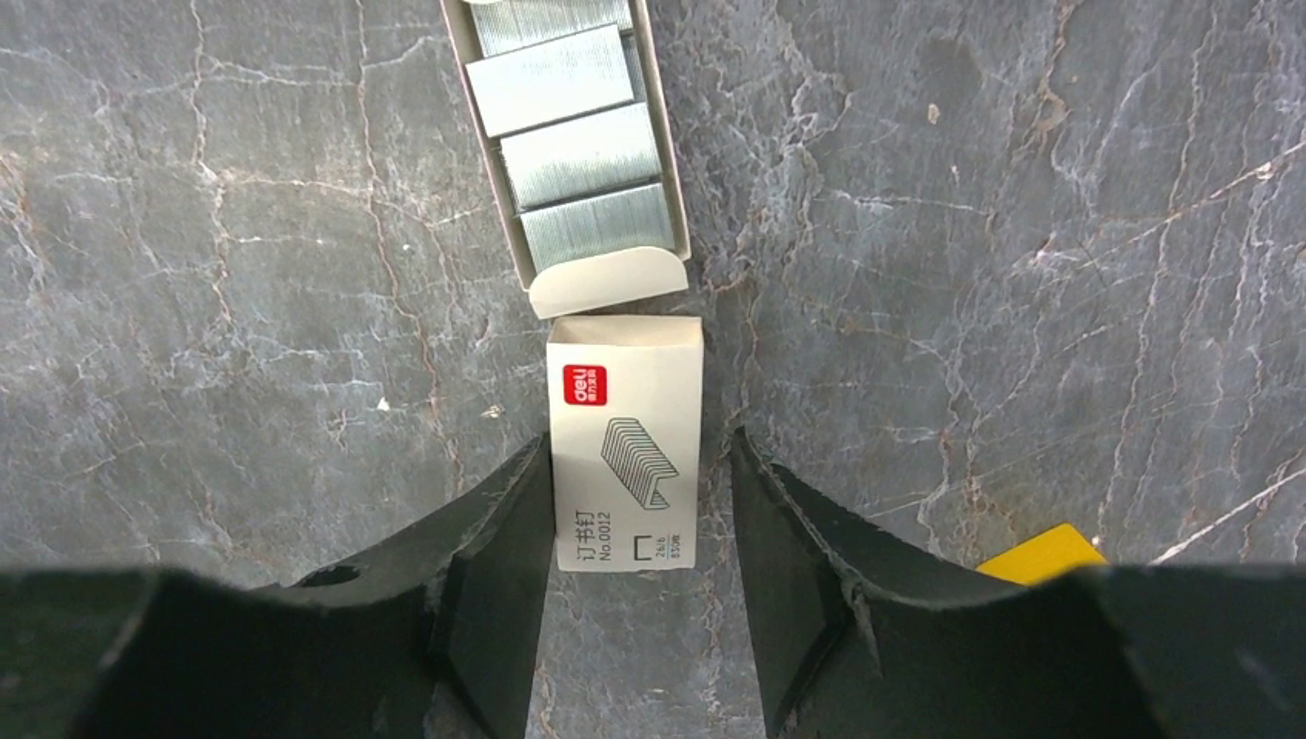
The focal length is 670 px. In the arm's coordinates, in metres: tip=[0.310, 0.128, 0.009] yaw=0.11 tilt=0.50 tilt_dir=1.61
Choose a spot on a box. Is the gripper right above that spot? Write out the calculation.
Box: pixel (622, 357)
Spot straight below the gripper: (642, 446)
Error right in the image ≈ -0.004 m
Error up in the image ≈ 0.027 m
Image right, in the arm's axes = (cos(yaw), sin(yaw)) = (cos(0.11), sin(0.11)) = (0.994, 0.110)
Image up, in the arm's axes = (-sin(yaw), cos(yaw)) = (-0.110, 0.994)
Move = error right × image right + error up × image up = -0.004 × (0.994, 0.110) + 0.027 × (-0.110, 0.994) = (-0.007, 0.026) m
Target = tip + move = (0.310, 0.128) + (-0.007, 0.026) = (0.303, 0.154) m
Distance to move = √((-0.007)² + 0.026²) = 0.027 m
Lined up (within 0.02 m)? 0.027 ≥ 0.02, so no
